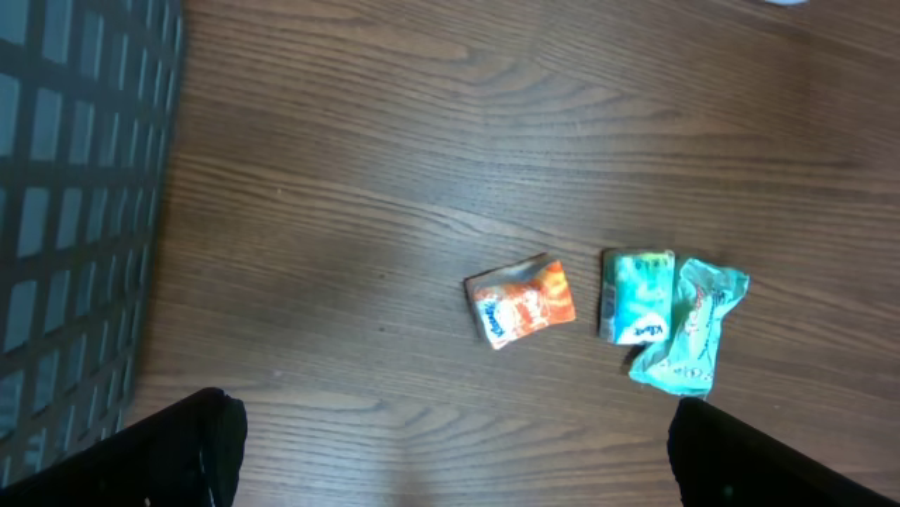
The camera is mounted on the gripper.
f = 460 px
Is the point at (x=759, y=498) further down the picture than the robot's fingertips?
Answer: Yes.
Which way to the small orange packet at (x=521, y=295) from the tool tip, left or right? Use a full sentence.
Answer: Aligning the TCP with the small orange packet at (x=521, y=295) requires a shift to the right.
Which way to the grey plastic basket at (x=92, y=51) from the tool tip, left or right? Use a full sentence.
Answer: Aligning the TCP with the grey plastic basket at (x=92, y=51) requires a shift to the left.
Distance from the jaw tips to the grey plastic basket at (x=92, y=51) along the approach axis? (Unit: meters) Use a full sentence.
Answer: The gripper's remaining advance to be level with the grey plastic basket at (x=92, y=51) is 0.135 m.
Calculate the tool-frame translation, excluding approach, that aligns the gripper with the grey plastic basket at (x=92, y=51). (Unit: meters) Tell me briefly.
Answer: Shift 0.150 m left and 0.065 m up.
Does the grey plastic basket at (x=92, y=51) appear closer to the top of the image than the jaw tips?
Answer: Yes.
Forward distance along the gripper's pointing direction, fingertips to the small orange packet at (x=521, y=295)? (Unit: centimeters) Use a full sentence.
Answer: The forward offset of the small orange packet at (x=521, y=295) from the gripper's fingertips along the approach axis is 22.2 cm.
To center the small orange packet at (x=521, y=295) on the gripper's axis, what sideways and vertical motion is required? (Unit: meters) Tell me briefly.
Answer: The gripper should go 0.051 m right and 0.105 m down.
